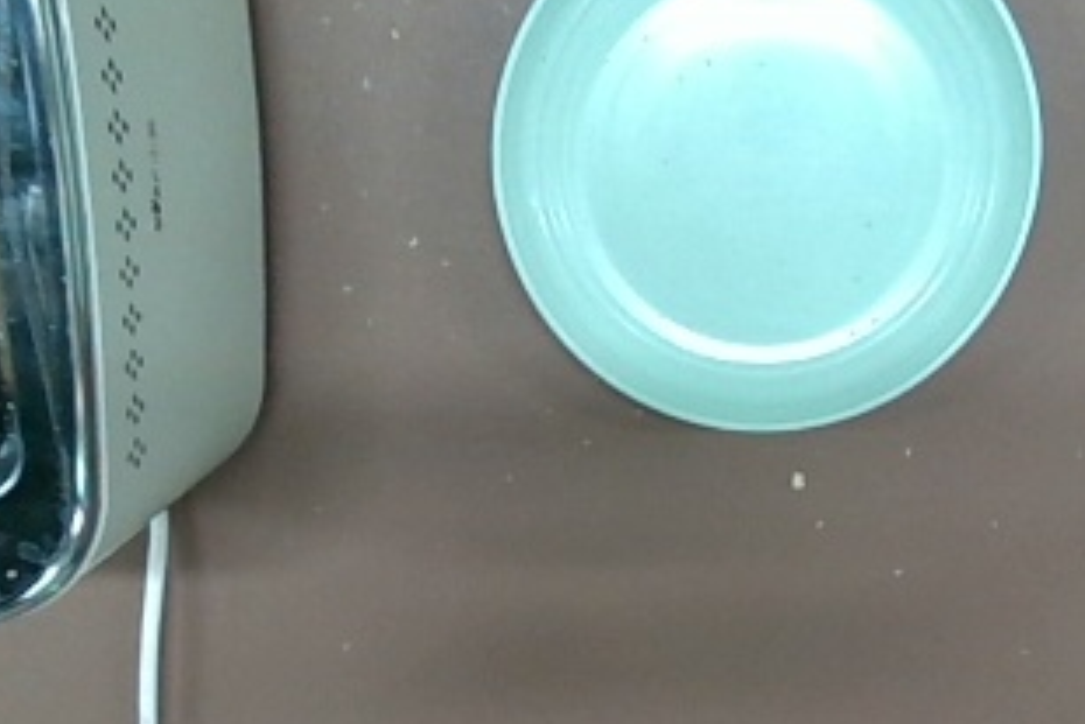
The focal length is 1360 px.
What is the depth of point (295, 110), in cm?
50.6
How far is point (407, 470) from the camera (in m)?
0.550
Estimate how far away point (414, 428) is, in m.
0.545
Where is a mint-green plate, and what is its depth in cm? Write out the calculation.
Pixel: (764, 145)
Endpoints: (495, 148), (1041, 148)
Span in pixels = 1041 - 495 = 546 px
Actual span ~ 19.8 cm
Depth = focal length * actual span / span in pixels = 1360 * 19.8 / 546 = 49.3 cm
